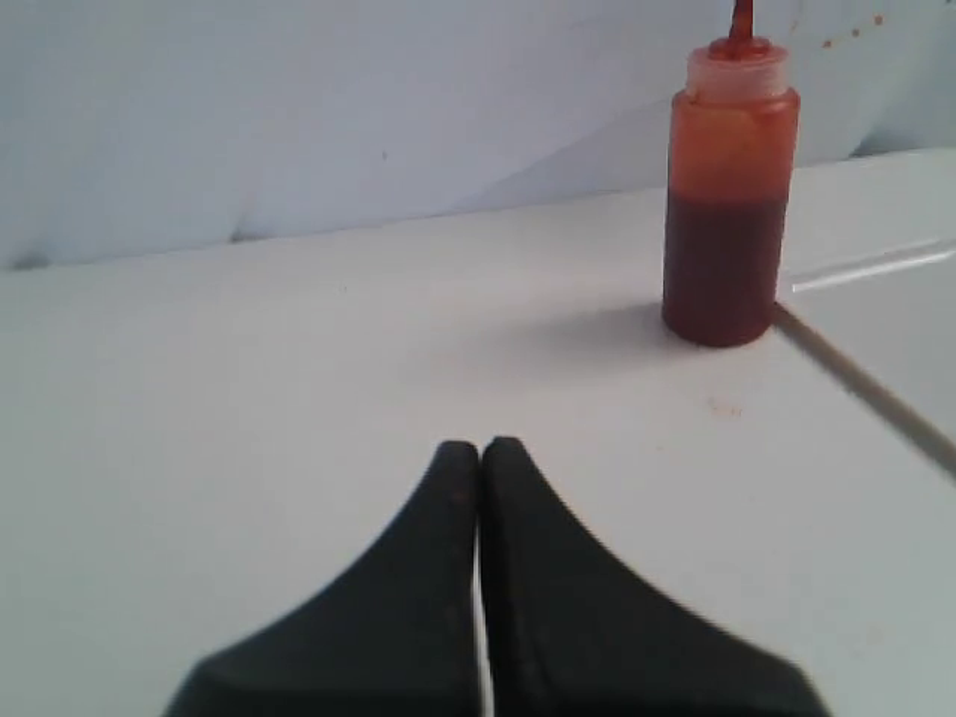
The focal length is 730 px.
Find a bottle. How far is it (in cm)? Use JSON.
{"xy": [731, 196], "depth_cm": 41.0}
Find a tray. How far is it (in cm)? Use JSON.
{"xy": [882, 320], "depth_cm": 46.5}
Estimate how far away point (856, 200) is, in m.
0.613
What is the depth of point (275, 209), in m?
0.659
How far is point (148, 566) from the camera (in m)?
0.358
